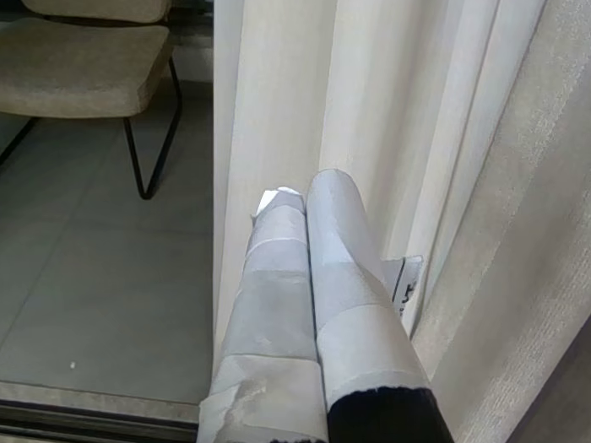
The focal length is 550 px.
the spot at 144,5-the spot at 193,321 closer to camera:
spot at 193,321
the spot at 94,181 depth value (meters):
1.83
the spot at 29,304 depth (from camera) (meters):
1.45
